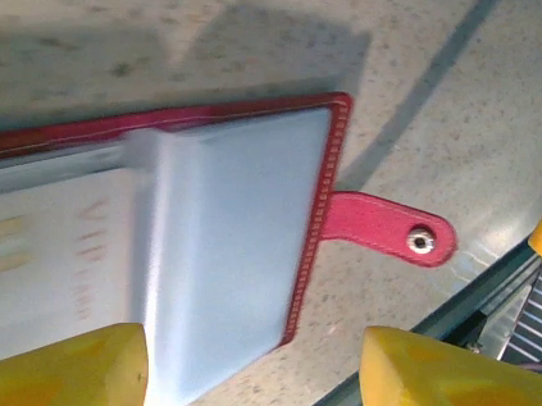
Estimate how far from the lens the spot at pixel [110, 292] is.
A. 6.0 cm
B. 11.8 cm

B

Roughly how far is the spot at pixel [382, 95] from the spot at pixel [328, 18] in the actual scene?
A. 5.1 cm
B. 7.4 cm
C. 15.5 cm
D. 10.7 cm

A

What's the z-distance of the spot at pixel [346, 401] from the camera?
A. 31.7 cm
B. 55.1 cm
C. 18.2 cm

A

